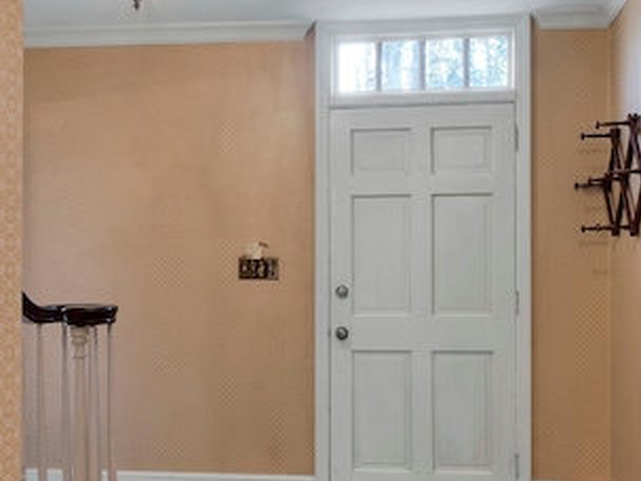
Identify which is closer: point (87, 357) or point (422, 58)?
point (87, 357)

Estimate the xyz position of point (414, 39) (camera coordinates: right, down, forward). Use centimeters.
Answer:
(50, -106, 361)

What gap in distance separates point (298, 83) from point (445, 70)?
783mm

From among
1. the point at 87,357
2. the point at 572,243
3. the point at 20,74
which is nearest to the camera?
the point at 20,74

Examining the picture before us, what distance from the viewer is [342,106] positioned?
3.62 m

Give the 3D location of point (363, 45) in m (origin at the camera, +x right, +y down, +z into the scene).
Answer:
(0.24, -1.04, 3.68)

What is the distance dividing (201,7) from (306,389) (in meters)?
2.01

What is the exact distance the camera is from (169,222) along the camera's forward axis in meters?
3.84

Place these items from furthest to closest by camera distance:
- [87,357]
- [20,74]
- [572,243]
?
[572,243]
[87,357]
[20,74]

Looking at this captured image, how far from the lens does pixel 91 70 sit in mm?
3925

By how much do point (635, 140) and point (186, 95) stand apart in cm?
231

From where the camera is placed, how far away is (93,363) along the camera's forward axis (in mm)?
2395

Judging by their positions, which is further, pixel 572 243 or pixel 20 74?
pixel 572 243

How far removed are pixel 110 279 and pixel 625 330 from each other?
266 cm

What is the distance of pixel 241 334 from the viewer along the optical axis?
3.76 meters

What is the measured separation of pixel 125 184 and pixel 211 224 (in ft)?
1.72

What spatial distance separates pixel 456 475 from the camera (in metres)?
3.49

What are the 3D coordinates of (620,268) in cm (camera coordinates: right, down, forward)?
(143, 13, 313)

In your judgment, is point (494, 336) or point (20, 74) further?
point (494, 336)

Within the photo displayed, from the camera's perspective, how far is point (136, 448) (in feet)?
12.7

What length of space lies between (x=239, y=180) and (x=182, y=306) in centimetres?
74

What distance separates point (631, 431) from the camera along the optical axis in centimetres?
288

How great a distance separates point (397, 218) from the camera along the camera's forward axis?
11.7ft
